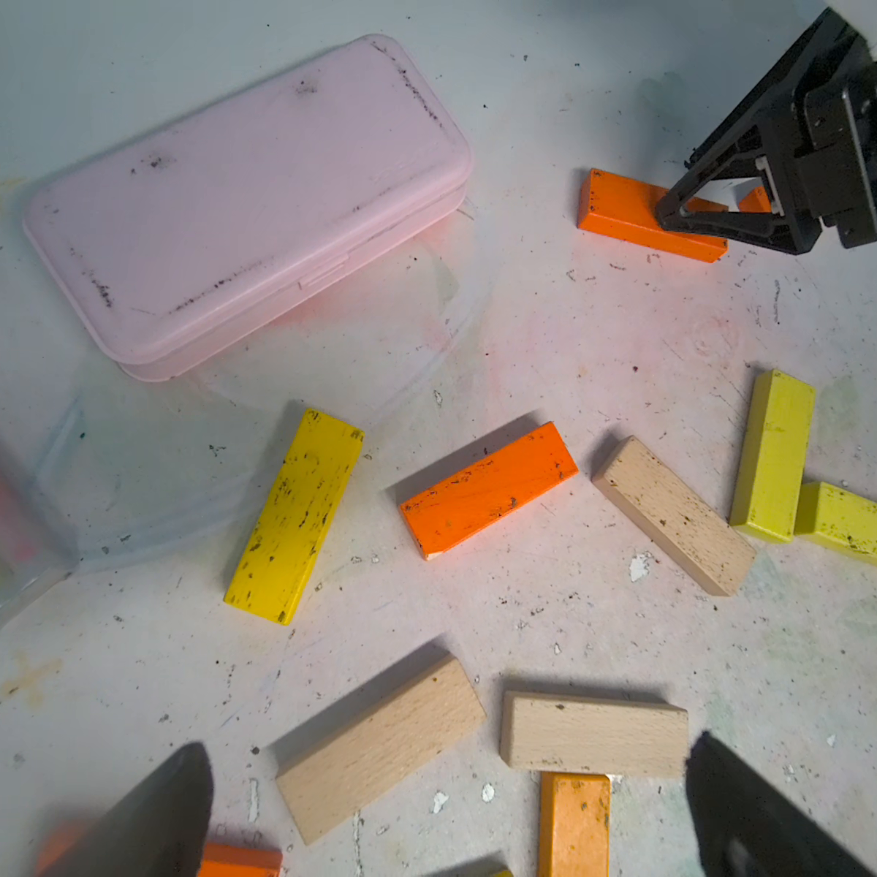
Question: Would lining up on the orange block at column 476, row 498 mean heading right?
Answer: Yes

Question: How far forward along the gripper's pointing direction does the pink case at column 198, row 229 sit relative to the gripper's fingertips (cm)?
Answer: The gripper's remaining advance to be level with the pink case at column 198, row 229 is 17.7 centimetres.

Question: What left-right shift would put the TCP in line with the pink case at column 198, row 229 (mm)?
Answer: Seen from the wrist camera, the pink case at column 198, row 229 is offset from the fingertips by 111 millimetres to the left.

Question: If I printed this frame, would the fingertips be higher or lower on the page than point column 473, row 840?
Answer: The fingertips are higher in the frame.

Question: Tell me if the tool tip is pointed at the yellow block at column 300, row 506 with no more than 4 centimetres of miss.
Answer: No

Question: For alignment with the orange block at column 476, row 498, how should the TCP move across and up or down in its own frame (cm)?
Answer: To center the orange block at column 476, row 498 on the tool axis, the gripper moves 1.3 centimetres to the right and 3.1 centimetres down.

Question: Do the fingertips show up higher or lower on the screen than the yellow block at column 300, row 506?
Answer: The fingertips are lower in the frame.

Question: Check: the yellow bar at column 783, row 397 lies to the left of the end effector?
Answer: No

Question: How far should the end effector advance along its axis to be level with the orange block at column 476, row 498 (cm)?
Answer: Along where the gripper points, the separation between its tips and the orange block at column 476, row 498 is 14.2 centimetres.

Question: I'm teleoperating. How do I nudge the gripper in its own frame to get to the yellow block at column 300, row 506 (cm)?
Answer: Using the gripper's own axes, the move from the fingertips to the yellow block at column 300, row 506 is 6.7 centimetres to the left, 2.7 centimetres down and 12.8 centimetres forward.

